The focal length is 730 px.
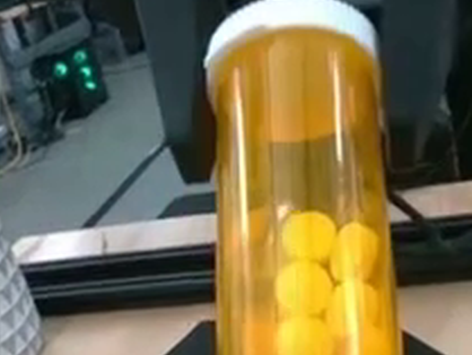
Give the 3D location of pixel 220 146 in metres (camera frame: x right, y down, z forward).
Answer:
(-0.002, -0.004, 0.103)

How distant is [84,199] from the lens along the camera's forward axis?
352.1 centimetres

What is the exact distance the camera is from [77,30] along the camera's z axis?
17.341 feet

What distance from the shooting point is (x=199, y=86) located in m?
0.106

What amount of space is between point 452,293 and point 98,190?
316.8 cm

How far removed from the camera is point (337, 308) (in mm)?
82

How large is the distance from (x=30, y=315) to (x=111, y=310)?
73 mm

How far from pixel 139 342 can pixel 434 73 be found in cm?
49.7

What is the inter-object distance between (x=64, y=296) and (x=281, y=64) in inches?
22.33

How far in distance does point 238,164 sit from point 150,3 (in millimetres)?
34

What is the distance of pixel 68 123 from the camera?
5008 millimetres

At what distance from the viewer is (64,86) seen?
5006mm

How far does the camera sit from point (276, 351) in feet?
0.261

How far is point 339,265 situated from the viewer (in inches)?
3.31

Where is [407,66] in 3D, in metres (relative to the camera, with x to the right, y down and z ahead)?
(0.023, -0.015, 0.101)

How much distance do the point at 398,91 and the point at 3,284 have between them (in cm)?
50.2

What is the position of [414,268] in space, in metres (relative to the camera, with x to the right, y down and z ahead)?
(0.133, 0.068, 0.543)

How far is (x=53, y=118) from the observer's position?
15.987 feet
